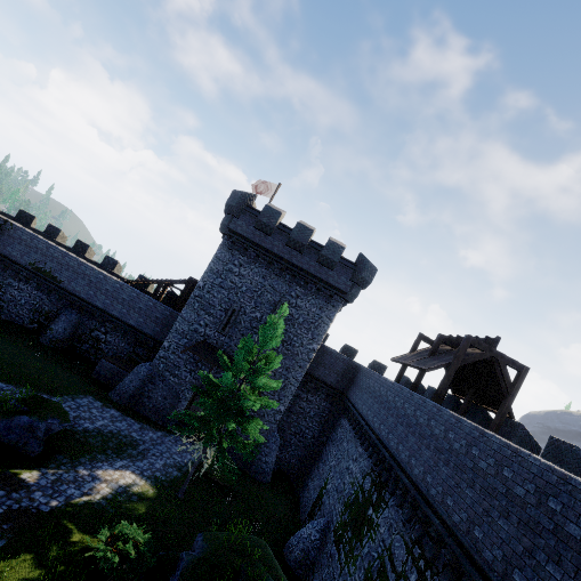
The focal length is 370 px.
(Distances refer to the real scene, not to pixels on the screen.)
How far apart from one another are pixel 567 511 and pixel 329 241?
69.2 feet

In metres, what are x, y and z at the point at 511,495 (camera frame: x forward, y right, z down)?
(7.46, 4.79, 4.45)

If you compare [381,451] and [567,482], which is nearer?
[567,482]

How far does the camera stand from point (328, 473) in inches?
895

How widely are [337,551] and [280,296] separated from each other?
15.9 metres

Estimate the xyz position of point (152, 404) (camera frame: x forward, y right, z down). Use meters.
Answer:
(25.35, -9.52, 7.99)

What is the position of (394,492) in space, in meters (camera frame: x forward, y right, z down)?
(13.27, 3.95, 7.67)

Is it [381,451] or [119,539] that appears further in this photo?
[381,451]

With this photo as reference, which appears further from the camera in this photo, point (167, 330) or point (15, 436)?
point (167, 330)

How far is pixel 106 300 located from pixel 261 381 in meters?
18.9

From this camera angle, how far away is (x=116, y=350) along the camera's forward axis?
29.7 metres

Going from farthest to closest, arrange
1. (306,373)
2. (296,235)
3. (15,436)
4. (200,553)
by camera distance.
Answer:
1. (306,373)
2. (296,235)
3. (15,436)
4. (200,553)

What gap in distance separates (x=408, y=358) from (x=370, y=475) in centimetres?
640

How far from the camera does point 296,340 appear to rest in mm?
26060

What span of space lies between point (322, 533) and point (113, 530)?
10.2 metres

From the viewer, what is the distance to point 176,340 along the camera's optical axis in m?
26.2

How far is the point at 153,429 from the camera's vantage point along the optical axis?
77.7 feet

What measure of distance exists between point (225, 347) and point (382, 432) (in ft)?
44.0

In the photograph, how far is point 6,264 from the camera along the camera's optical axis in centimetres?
3022

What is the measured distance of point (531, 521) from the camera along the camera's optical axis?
22.0 ft

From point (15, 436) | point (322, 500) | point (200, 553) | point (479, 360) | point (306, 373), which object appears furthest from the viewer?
point (306, 373)

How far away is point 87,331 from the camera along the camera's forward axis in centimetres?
2992

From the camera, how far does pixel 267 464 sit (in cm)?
2476
